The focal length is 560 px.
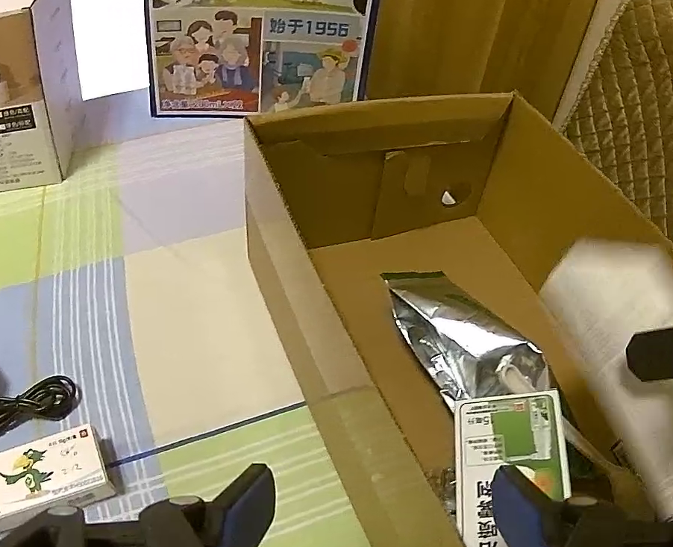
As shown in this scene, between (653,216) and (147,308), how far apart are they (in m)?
0.672

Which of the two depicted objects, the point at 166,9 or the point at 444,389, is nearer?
the point at 444,389

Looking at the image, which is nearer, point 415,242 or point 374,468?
point 374,468

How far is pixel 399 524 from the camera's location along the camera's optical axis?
0.219 m

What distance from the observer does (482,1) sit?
0.705 metres

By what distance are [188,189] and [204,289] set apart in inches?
4.81

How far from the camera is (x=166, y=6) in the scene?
0.471 m

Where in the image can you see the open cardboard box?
(292, 284)

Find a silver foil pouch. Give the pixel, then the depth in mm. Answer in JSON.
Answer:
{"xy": [456, 336], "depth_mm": 338}

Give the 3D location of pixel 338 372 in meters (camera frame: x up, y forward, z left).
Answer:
(-0.044, 0.248, -0.001)

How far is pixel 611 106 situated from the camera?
2.413ft

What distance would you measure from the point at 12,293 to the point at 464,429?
345 millimetres

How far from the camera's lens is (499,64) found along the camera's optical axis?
0.806 m

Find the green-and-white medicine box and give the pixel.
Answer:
(505, 456)

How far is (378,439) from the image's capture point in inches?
8.48

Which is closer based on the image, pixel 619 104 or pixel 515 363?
pixel 515 363

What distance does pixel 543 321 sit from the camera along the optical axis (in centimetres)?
40.9

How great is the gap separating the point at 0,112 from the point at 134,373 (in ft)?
0.879

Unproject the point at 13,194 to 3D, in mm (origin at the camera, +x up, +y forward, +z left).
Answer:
(83, 462, 306)

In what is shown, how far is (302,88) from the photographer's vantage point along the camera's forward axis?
0.544m
